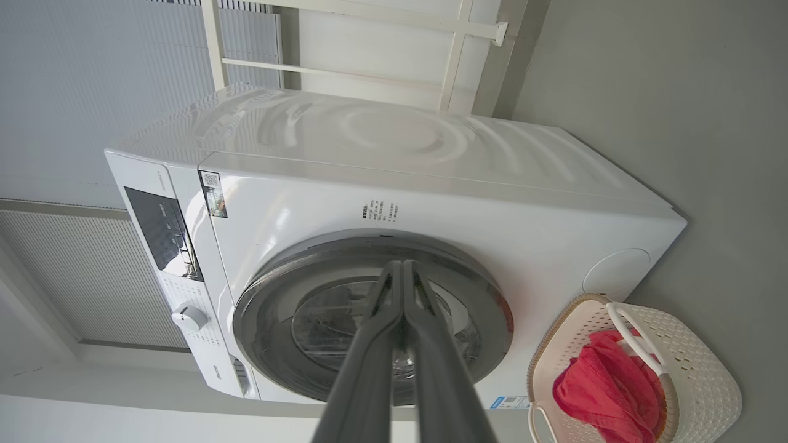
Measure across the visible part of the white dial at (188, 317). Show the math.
True size ≈ 5.4 cm
Edges: (176, 308), (201, 327)
Apparent size = sqrt((201 - 176)^2 + (327 - 308)^2) = 31 px
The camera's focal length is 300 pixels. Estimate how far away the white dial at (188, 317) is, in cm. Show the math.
Depth = focal length * true size / apparent size = 300 * 5.4 / 31 = 52.3 cm
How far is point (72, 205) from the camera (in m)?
1.36
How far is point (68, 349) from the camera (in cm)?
169.6
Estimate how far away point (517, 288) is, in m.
0.48
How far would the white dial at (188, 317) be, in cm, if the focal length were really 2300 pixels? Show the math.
Depth = focal length * true size / apparent size = 2300 * 5.4 / 31 = 400.6 cm
